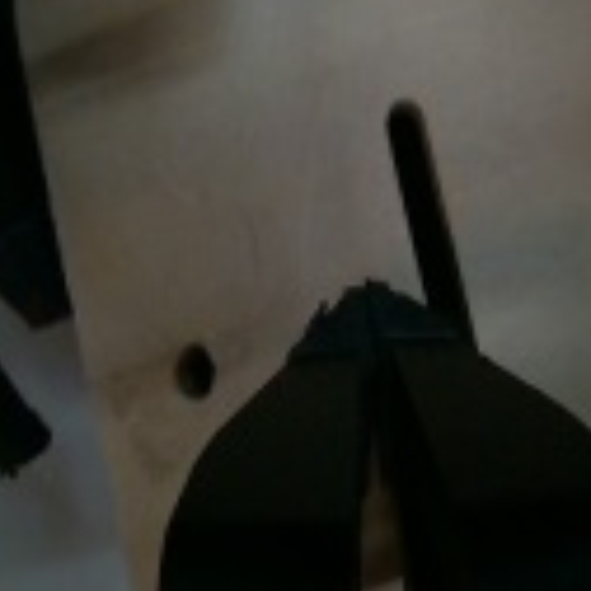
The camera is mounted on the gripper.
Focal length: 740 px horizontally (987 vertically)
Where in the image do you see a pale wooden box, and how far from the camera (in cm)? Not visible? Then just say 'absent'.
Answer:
<522, 105>, 16.2 cm
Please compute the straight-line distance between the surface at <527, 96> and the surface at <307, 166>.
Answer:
The distance of the surface at <527, 96> from the surface at <307, 166> is about 5.1 cm.
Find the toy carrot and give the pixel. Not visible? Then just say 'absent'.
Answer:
absent
